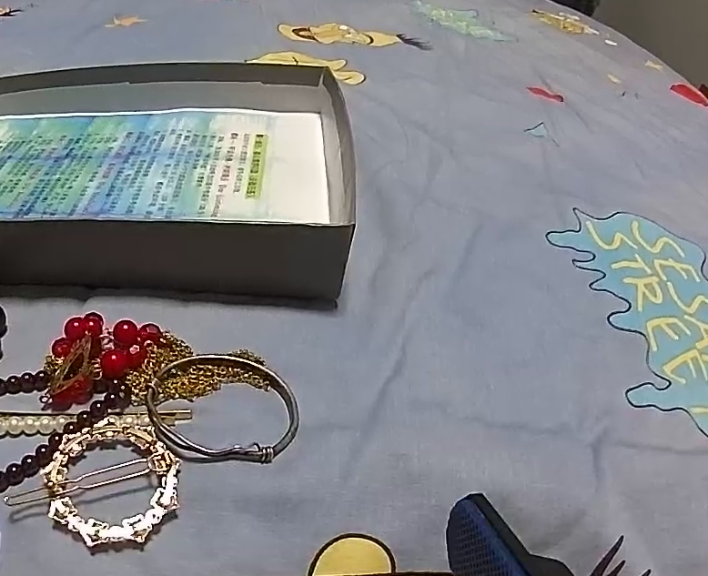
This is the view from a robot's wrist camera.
For this image, determine the depth of the point at (595, 566).
[1] 213 mm [2] 149 mm
[2]
For this image, determine the depth of the point at (543, 146).
[1] 183 mm [2] 391 mm
[2]
For this image, determine the depth of the point at (157, 121).
[1] 341 mm [2] 745 mm [3] 230 mm [4] 504 mm
[1]
For this image, determine the depth of the point at (611, 354).
[1] 234 mm [2] 135 mm
[1]
For this image, determine the depth of the point at (121, 182).
[1] 411 mm [2] 281 mm [3] 600 mm [4] 192 mm
[2]
For this image, determine the depth of the point at (157, 285).
[1] 577 mm [2] 213 mm [3] 130 mm [4] 351 mm
[2]
What is the depth value of the point at (118, 517)?
[1] 461 mm [2] 253 mm [3] 841 mm [4] 138 mm
[4]
